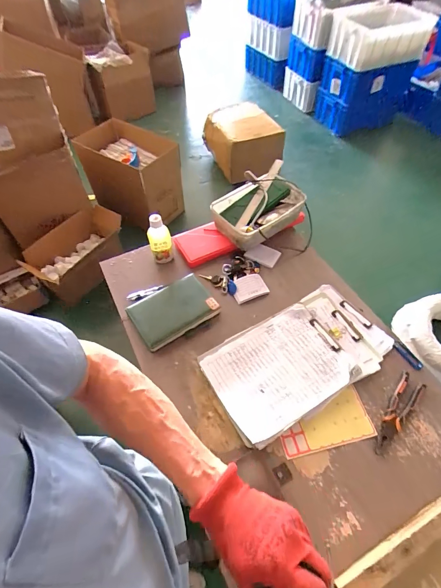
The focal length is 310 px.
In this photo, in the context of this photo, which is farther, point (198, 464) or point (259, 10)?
point (259, 10)

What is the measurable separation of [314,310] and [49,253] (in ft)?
4.530

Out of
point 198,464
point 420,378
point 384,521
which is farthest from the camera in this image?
point 420,378

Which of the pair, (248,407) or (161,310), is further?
(161,310)

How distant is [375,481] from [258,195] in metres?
0.745

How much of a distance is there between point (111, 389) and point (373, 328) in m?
0.644

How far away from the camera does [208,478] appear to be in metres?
0.336

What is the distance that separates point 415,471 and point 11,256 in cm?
165.4

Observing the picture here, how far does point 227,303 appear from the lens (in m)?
0.848

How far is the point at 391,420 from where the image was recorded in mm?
643

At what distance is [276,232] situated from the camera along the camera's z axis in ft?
2.976

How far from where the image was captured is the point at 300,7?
67.24 inches

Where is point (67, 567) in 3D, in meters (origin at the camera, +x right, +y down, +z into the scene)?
(-0.102, 0.182, 0.209)

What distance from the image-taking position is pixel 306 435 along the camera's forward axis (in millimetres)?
650

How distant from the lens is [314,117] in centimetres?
210.1

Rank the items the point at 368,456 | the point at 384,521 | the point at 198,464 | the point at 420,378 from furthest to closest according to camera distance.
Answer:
1. the point at 420,378
2. the point at 368,456
3. the point at 384,521
4. the point at 198,464

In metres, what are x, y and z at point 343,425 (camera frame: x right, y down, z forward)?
(0.258, 0.277, 0.658)

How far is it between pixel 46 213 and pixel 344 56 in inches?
72.62

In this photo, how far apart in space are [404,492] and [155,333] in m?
0.600

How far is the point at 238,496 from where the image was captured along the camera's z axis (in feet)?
1.074

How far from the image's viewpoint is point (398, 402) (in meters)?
0.679

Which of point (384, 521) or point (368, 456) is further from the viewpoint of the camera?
point (368, 456)

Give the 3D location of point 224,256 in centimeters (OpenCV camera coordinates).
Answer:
(1.1, -11.1, 92.7)
